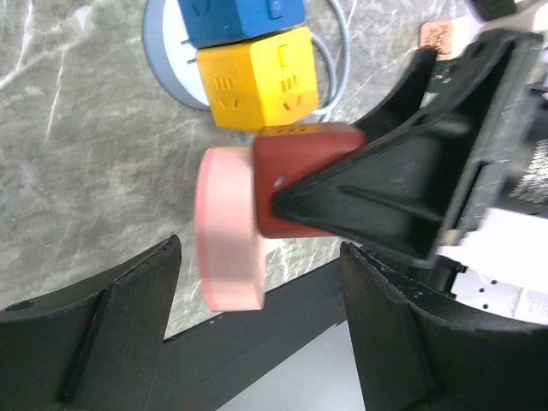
If the gripper were to line up with the round pink socket, would it shift left or right?
A: left B: right
A

my fingertips and the yellow socket cube, less than 30 centimeters apart?
A: Yes B: No
A

